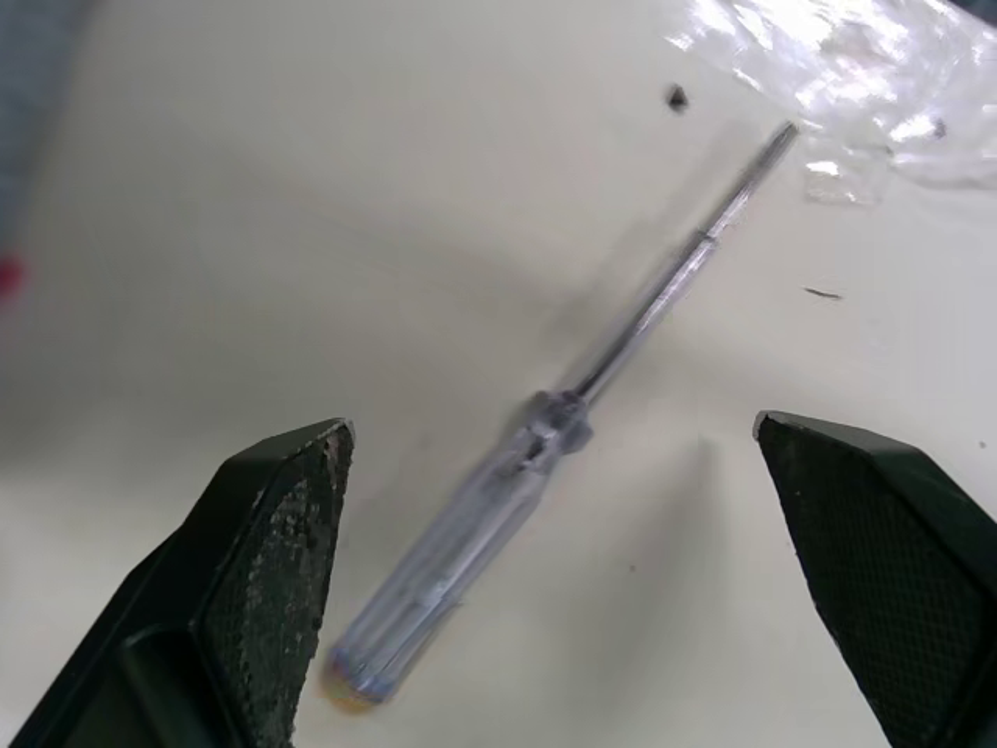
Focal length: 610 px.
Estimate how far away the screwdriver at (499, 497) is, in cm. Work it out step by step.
True span ≈ 13.2 cm
Edge pixels: (338, 700), (795, 127)
Span in the image = √((795 - 338)² + (700 - 127)²) = 733 px
Depth = focal length × true span / span in the image = 610 × 13.2 / 733 = 11.0 cm
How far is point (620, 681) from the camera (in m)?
0.11
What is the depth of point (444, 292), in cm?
10.7
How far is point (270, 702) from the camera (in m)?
0.07
